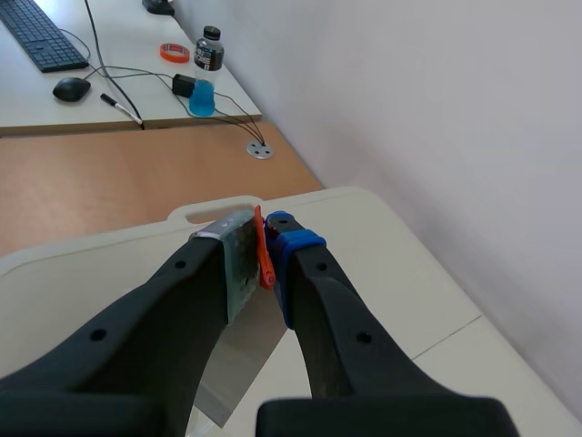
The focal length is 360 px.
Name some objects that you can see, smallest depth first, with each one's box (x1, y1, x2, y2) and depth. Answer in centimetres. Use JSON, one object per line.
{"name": "white cutting board", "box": [0, 188, 582, 437], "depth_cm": 33.3}
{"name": "black computer mouse", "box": [53, 77, 91, 102], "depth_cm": 83.9}
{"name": "clear plastic bottle", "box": [189, 25, 224, 117], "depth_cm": 86.7}
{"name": "black keyboard", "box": [0, 0, 88, 73], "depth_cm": 93.3}
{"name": "black power adapter", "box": [172, 74, 196, 98], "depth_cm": 97.6}

